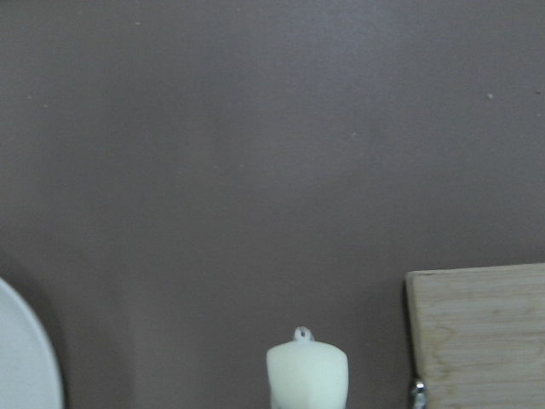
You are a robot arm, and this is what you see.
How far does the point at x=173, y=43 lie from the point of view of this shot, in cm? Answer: 28.2 cm
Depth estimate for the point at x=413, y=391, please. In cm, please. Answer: 22.8 cm
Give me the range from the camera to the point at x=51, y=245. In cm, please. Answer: 26.2 cm
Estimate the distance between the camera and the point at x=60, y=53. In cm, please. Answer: 28.6 cm
